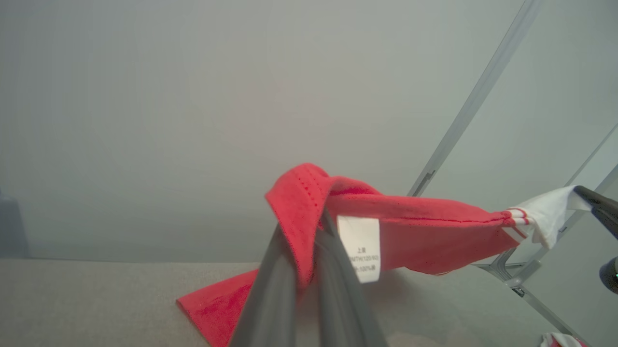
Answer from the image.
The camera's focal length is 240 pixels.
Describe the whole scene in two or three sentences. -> A piece of red fabric with a white printed label is stretched across the view, with its white-trimmed end held up at the right by a dark gripper. Blurry dark gripper fingers rise from the bottom centre in front of the cloth. Behind it are a pale surface and a plain, light grey backdrop with metal framing on the right.
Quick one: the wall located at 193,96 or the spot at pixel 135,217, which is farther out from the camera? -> the spot at pixel 135,217
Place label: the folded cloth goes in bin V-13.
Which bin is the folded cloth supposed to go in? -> The folded cloth goes in bin V-13.
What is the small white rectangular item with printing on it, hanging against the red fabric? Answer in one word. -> Label
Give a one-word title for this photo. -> Laundry
